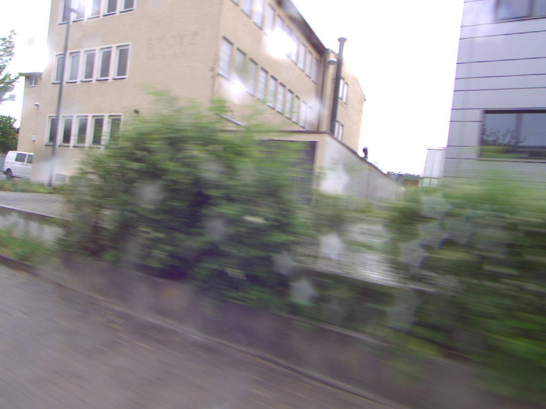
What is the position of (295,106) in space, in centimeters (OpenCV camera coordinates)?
(18, -77, 319)

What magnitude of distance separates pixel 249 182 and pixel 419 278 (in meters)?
1.59

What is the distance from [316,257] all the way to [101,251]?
2519 millimetres

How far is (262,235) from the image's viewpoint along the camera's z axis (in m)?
3.48

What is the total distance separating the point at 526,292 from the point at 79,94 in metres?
22.0

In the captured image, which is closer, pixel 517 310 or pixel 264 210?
pixel 517 310

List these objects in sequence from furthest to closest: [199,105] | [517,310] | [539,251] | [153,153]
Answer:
[199,105] → [153,153] → [517,310] → [539,251]

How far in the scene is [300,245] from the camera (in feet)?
12.4

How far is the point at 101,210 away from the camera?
438 cm

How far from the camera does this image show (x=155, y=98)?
3806 mm

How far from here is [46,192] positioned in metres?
11.5

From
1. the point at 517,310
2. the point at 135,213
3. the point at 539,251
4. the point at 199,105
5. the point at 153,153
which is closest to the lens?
the point at 539,251

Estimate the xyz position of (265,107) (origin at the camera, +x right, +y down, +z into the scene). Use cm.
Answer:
(-8, -96, 397)

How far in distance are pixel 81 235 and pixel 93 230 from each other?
0.14m

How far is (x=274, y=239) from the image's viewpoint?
11.4 feet

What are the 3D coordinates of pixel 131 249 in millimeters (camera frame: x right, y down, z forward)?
(-1548, 476, 4094)

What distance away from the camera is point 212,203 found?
144 inches

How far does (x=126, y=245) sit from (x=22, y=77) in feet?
37.5

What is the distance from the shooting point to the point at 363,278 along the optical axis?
10.8 feet

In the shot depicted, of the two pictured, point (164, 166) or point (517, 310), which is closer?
point (517, 310)

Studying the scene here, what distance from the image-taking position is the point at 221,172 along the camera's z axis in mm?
3603

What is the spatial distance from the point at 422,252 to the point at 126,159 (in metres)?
2.98

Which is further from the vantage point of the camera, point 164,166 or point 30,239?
point 30,239
